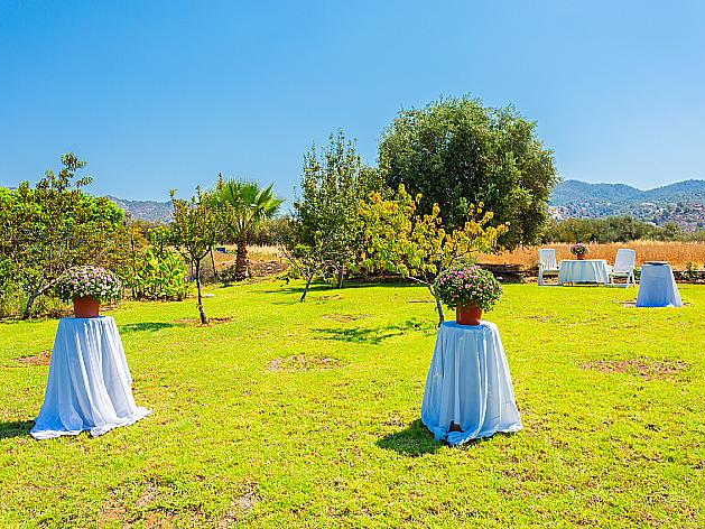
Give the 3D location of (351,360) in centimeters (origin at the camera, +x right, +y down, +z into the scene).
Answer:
(-2, 133, 668)

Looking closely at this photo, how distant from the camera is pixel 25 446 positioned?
4.07 metres

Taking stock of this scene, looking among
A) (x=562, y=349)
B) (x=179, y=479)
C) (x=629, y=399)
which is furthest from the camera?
(x=562, y=349)

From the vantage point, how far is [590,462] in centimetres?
362

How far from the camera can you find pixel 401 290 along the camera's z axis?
50.1 ft

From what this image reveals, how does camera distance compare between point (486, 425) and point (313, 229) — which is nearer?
point (486, 425)

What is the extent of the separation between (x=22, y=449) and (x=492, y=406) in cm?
396

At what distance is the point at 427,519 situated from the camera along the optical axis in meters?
2.94

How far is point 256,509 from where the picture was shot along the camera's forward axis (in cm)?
308

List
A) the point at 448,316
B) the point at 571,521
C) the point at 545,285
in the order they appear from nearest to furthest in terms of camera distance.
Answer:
1. the point at 571,521
2. the point at 448,316
3. the point at 545,285

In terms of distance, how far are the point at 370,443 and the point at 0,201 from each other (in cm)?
1033

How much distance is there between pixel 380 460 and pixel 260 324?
6.07 m

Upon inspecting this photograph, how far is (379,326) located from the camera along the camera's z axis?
9142 millimetres

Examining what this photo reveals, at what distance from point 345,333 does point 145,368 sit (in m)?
3.40

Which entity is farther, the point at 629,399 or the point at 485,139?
the point at 485,139

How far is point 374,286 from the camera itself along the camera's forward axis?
17003mm

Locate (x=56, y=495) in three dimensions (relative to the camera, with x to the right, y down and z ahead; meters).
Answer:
(-2.02, 1.58, 3.28)

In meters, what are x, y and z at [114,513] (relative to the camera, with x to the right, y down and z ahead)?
(-1.52, 1.59, 3.07)

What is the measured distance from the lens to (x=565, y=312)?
1020cm

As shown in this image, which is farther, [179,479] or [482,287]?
[482,287]

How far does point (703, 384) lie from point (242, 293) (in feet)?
41.2

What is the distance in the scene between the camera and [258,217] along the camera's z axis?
20.7 metres

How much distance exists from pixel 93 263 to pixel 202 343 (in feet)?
18.2
